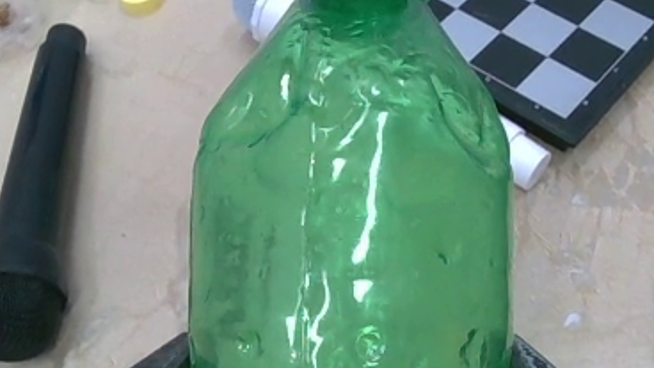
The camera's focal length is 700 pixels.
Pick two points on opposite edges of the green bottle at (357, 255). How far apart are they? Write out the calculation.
Physical size ≈ 5.5 cm
Opposite edges: (191, 255), (509, 255)
Size in pixels = 509 - 191 = 318 px
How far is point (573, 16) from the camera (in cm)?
45.0
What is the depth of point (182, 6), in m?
0.500
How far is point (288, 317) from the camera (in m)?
0.104
